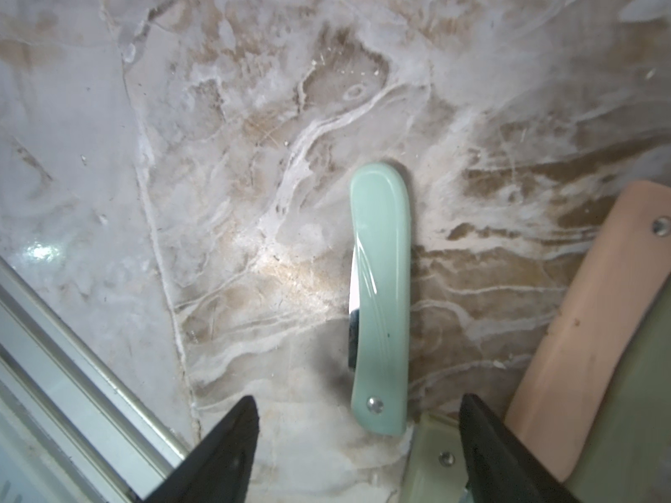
Projected onto the approach axis, the distance from the fingertips to the peach knife @ (609, 313) comes to one centimetre.
With respect to the gripper tips, the lateral displacement of the sage green knife @ (433, 452) is three centimetres right.
In this image, the peach knife @ (609, 313) sits on the gripper's right.
From the hand camera's perspective, the sage green knife @ (433, 452) is offset from the gripper centerline by three centimetres down.
As shown by the wrist cam, the gripper reaches the mint knife @ (380, 296) in aim by moving up.
The vertical component of the peach knife @ (609, 313)'s offset from the gripper axis, in the wrist image, is three centimetres up.
